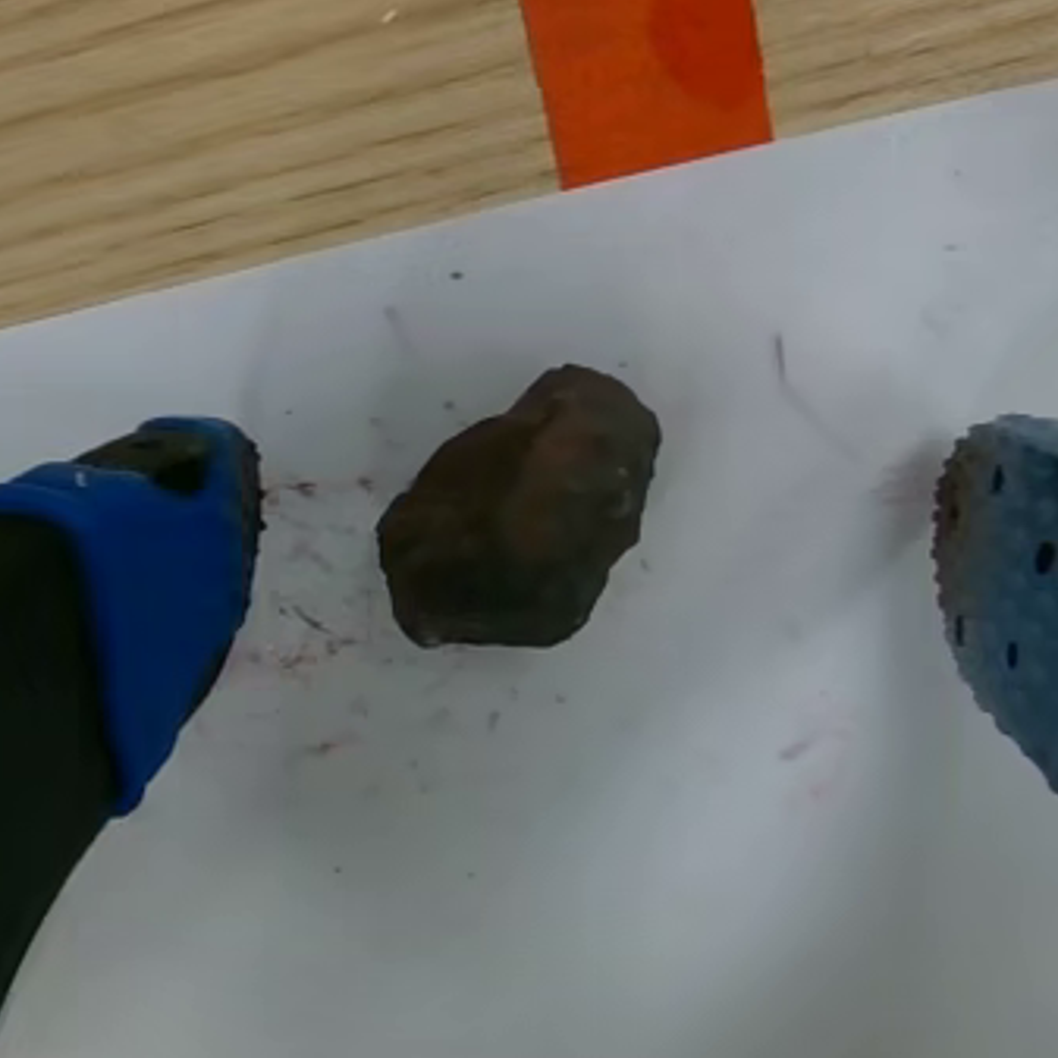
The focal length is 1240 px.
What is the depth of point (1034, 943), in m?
0.140
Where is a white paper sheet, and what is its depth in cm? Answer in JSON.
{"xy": [692, 896], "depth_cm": 13.7}
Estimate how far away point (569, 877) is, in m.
0.137
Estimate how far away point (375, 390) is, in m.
0.119
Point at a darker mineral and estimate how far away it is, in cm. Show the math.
Pixel: (503, 541)
Endpoints: (410, 636), (641, 405)
Size in the image = √((641 - 410)² + (636 - 405)²) = 327 px
Actual size ≈ 3.0 cm
Distance = focal length × actual size / size in the image = 1240 × 3.0 / 327 = 11.4 cm
